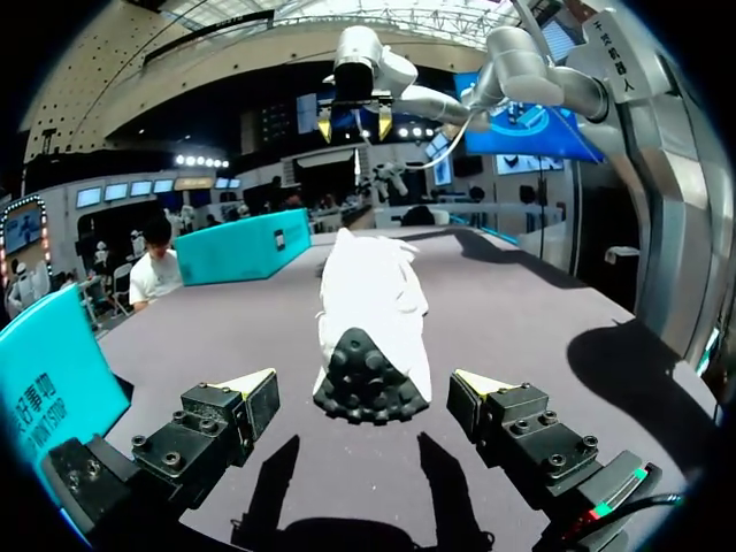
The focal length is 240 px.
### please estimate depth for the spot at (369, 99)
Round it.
Approximately 35 cm.

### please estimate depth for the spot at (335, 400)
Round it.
Approximately 16 cm.

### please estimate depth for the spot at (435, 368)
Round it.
Approximately 20 cm.

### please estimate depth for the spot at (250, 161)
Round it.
Approximately 499 cm.

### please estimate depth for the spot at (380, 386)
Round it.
Approximately 14 cm.

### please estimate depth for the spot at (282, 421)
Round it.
Approximately 16 cm.

